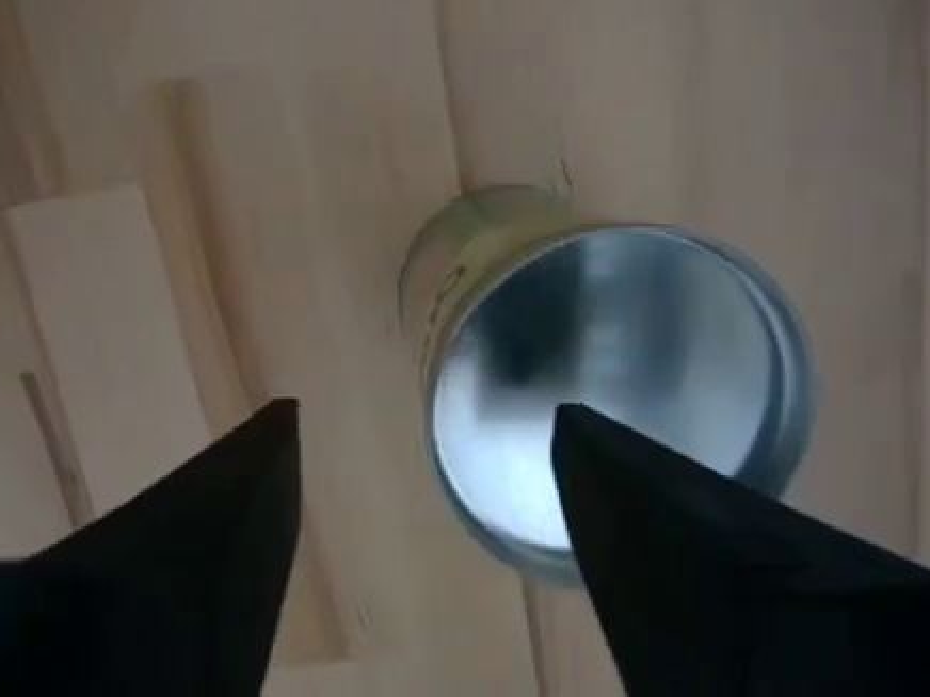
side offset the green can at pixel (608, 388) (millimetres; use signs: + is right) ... 31
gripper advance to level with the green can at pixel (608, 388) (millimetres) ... 15
